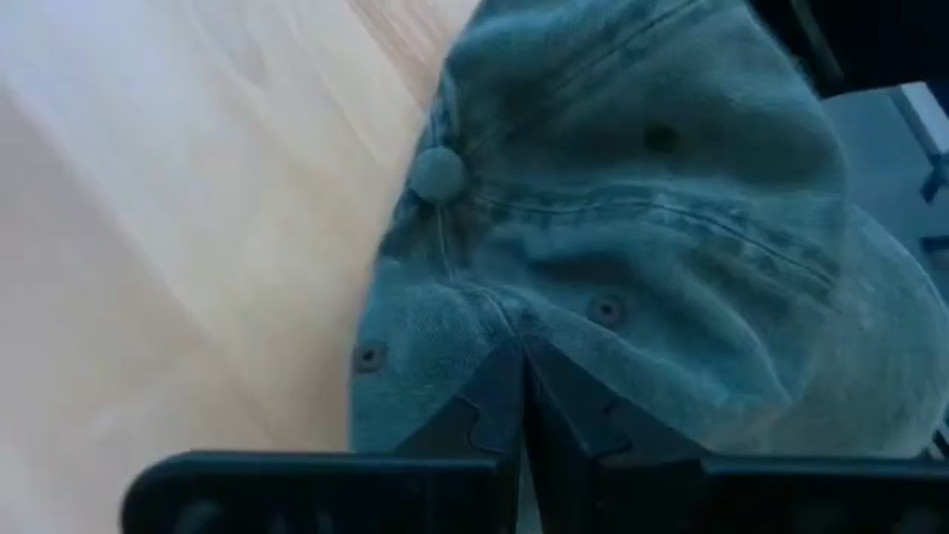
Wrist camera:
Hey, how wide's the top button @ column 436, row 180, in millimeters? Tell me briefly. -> The physical width of the top button @ column 436, row 180 comes out to 16mm.
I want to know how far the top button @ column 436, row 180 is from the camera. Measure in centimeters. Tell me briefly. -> Along the camera's viewing axis, the top button @ column 436, row 180 is 13.9cm out.
